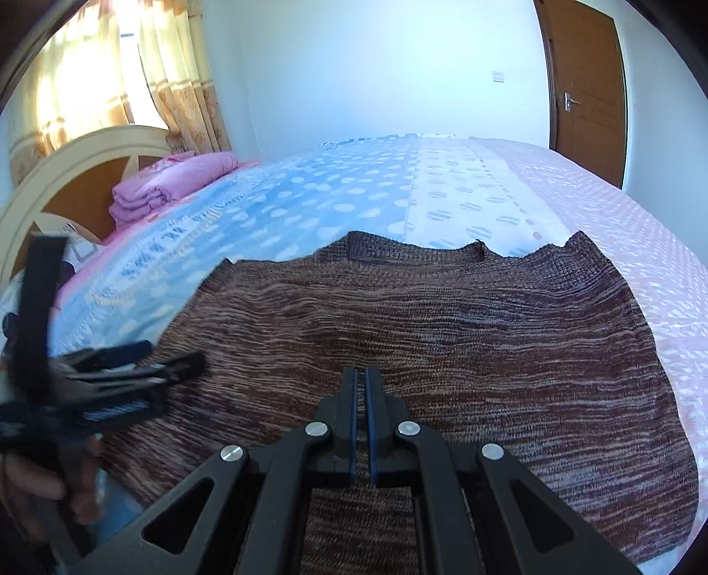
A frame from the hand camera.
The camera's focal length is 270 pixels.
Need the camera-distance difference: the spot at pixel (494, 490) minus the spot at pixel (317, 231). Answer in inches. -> Around -11.5 inches, I think.
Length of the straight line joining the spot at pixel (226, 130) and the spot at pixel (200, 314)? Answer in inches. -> It comes to 82.4 inches.
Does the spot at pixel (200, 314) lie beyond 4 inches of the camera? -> Yes.
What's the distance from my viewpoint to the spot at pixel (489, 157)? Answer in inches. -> Estimated at 22.9 inches.
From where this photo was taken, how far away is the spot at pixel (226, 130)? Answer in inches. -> Close to 62.4 inches.
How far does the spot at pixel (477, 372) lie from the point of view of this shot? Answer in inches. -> The depth is 5.4 inches.
